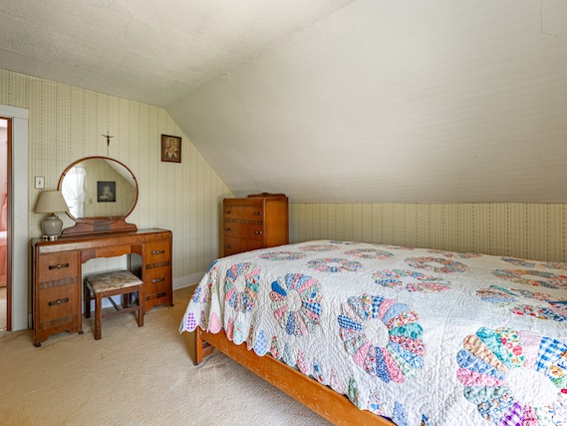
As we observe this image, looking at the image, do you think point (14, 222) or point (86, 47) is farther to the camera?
point (14, 222)

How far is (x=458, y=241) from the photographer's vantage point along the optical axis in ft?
8.78

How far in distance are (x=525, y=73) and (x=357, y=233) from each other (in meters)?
2.02

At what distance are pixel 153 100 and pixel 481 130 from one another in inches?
125

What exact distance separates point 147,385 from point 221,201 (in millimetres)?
2752

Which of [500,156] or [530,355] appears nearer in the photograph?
[530,355]

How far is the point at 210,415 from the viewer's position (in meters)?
1.57

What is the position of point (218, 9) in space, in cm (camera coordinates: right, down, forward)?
(-40, -123, 172)

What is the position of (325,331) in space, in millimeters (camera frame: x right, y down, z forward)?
(191, 550, 1341)

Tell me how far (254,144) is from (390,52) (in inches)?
66.8

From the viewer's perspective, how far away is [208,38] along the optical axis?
2.02 meters

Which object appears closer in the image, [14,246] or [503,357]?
[503,357]

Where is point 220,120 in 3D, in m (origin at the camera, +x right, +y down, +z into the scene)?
(-0.70, -1.02, 3.13)

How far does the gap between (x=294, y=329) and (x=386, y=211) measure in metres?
2.03

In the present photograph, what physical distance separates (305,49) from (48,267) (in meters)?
2.69

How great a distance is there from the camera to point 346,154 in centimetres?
273

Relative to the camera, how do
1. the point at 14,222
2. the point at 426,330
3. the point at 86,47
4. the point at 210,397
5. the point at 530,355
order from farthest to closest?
the point at 14,222 → the point at 86,47 → the point at 210,397 → the point at 426,330 → the point at 530,355

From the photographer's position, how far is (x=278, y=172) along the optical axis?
3.40 m

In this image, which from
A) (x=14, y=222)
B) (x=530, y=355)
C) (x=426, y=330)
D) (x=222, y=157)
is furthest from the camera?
(x=222, y=157)

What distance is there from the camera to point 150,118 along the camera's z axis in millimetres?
3421

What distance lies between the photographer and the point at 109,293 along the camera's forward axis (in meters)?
2.43

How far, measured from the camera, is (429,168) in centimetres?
246

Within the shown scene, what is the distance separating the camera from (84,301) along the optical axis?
9.24ft
